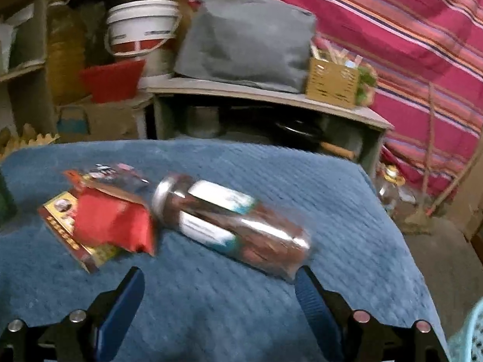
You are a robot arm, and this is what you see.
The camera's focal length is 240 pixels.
the toppled jar depth from viewpoint: 7.7 inches
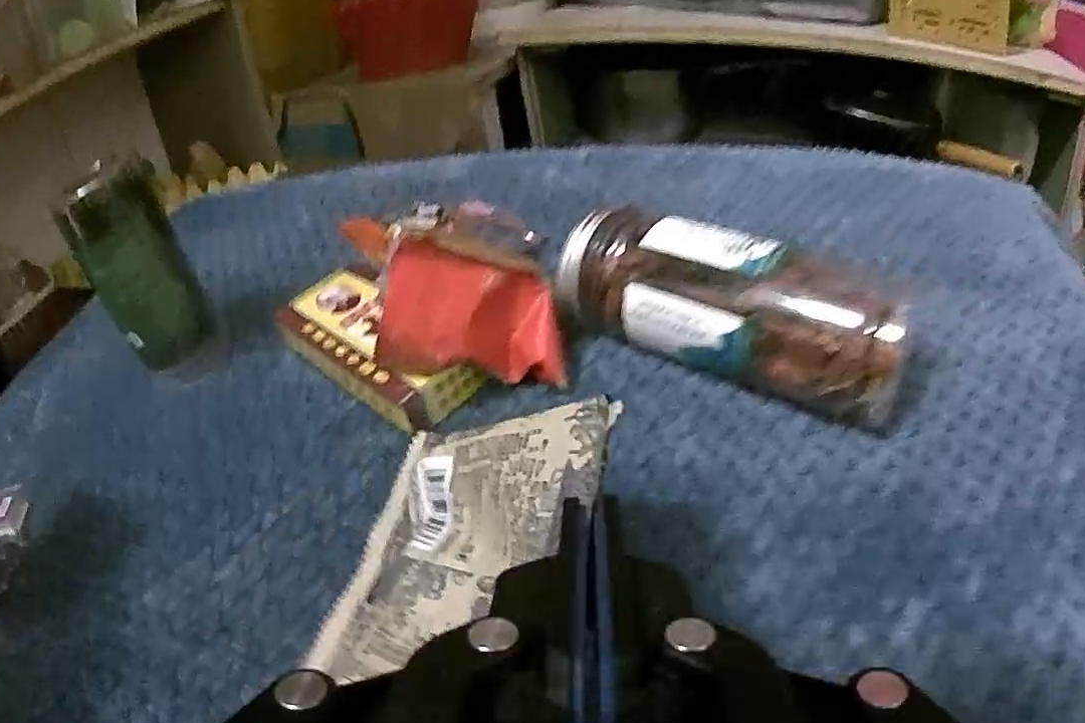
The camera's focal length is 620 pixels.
the cloth at (1027, 546) depth from viewpoint: 6.5 inches
